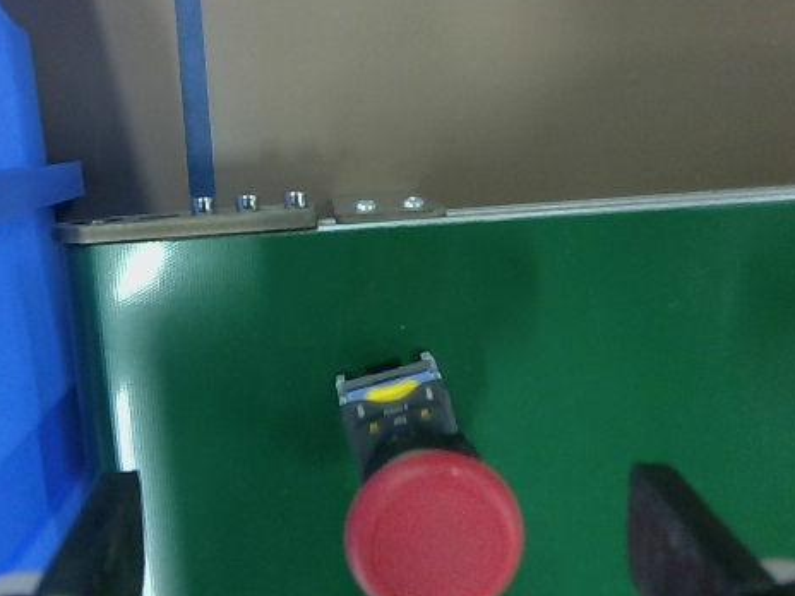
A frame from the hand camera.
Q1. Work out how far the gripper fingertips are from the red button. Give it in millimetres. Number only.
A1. 41

